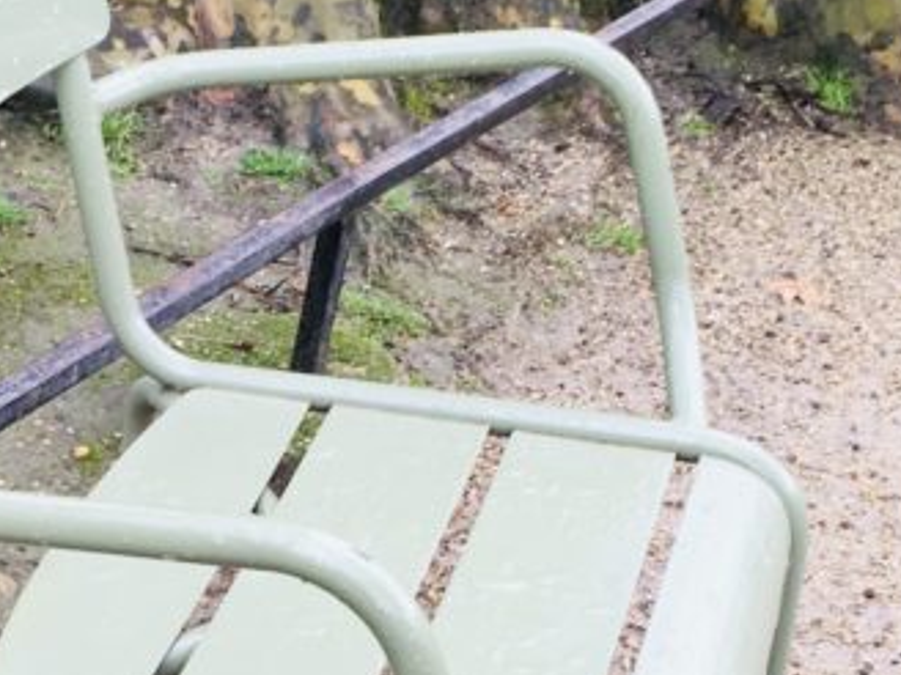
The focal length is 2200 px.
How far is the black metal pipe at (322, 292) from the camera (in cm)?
264.6
